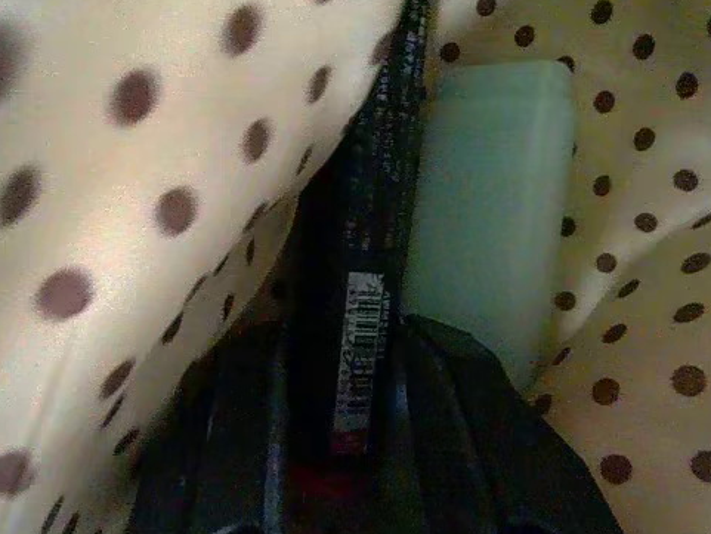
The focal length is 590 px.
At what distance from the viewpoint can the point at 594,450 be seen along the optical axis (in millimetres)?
89

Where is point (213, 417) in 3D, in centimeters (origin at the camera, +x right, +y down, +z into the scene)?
(-1.6, 1.7, 6.5)

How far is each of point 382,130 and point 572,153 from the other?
0.143 feet

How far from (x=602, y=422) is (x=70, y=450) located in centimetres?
7.5

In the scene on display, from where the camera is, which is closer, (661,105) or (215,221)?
(215,221)

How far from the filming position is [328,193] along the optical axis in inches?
3.50

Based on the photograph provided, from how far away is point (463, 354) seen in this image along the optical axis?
0.269ft

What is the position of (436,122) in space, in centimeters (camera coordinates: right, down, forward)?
(1.4, -2.5, 10.5)

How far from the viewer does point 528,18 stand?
11.2cm

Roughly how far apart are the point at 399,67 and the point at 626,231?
0.051 m

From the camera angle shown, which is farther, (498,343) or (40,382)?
(498,343)

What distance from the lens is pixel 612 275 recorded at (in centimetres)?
10.9

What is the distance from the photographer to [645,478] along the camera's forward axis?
0.082 m

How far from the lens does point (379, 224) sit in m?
0.090

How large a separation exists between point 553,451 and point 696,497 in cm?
2.5

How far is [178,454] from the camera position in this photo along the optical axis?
0.206ft

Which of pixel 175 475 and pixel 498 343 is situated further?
pixel 498 343

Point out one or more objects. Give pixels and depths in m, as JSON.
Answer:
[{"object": "pale green marker", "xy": [488, 216], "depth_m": 0.102}, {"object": "dark marker", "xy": [361, 259], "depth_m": 0.090}]
